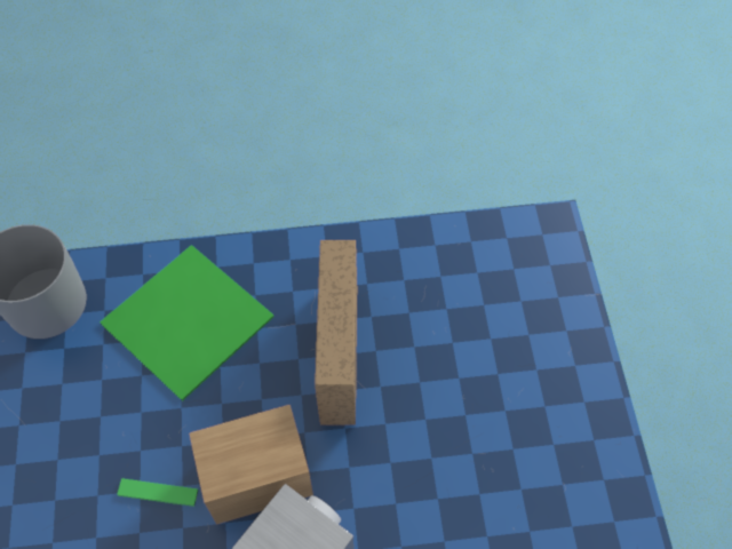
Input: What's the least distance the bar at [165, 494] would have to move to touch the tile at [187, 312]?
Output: Approx. 7.0 cm
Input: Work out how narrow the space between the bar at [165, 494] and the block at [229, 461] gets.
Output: Approx. 0.8 cm
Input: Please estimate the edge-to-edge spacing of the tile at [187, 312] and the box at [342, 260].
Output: Approx. 4.3 cm
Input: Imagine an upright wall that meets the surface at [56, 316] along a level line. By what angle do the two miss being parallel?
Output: Approx. 2 deg
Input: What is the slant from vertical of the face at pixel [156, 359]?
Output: Approx. 90 deg
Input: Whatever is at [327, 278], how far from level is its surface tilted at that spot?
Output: Approx. 0 deg
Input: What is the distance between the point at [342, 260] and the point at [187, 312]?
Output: Approx. 15.5 cm
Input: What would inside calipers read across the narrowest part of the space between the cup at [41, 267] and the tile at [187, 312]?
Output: Approx. 2.0 cm
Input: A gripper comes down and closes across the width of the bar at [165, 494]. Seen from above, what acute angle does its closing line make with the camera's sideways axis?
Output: Approx. 81 deg
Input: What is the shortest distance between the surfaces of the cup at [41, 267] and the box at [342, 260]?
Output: Approx. 20.5 cm
